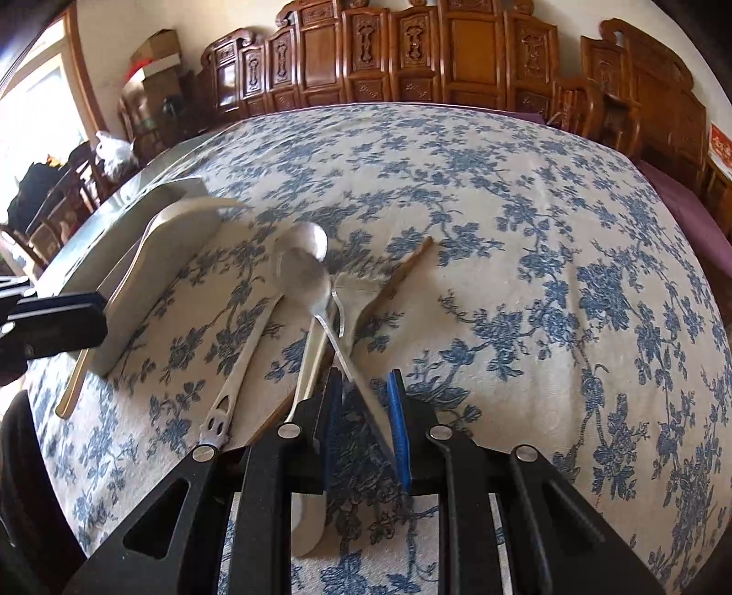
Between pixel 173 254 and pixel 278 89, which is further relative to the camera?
pixel 278 89

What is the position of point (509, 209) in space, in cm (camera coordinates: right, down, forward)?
(12.5, -8.5, 20.9)

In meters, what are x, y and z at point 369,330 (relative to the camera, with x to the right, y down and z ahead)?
(0.003, 0.012, 0.154)

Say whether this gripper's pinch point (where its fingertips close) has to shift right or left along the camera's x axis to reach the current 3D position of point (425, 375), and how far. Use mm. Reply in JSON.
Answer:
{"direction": "right", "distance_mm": 29}

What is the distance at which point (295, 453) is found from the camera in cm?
6.9

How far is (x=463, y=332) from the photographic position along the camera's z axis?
0.476 ft

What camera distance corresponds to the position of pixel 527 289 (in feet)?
0.513

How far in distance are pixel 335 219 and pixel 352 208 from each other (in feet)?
0.064

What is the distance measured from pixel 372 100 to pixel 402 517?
136.9 cm

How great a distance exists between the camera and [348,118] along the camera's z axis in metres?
0.443

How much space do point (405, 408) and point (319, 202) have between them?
209mm

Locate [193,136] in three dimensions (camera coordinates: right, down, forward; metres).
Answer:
(-1.105, -1.115, 1.323)

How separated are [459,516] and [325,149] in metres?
0.398

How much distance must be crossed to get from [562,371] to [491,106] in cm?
115.1

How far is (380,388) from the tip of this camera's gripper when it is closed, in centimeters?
0.8

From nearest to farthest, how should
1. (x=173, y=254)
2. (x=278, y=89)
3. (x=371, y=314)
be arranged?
1. (x=371, y=314)
2. (x=173, y=254)
3. (x=278, y=89)

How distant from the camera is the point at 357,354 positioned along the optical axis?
14.6 cm

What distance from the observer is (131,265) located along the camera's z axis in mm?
164

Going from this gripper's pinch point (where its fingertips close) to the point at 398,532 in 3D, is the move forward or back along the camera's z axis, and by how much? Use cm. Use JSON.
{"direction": "back", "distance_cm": 3.9}

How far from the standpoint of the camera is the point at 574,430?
101mm

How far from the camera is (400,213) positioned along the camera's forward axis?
0.717 feet

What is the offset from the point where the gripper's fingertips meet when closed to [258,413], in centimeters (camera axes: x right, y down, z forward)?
(-5.6, 1.7, 0.2)

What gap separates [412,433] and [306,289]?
0.372 ft

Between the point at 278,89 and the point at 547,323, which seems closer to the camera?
the point at 547,323

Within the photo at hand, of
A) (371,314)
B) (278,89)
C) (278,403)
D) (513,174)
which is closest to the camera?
(278,403)

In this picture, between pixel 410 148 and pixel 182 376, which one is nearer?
pixel 182 376

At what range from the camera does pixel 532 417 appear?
0.362 feet
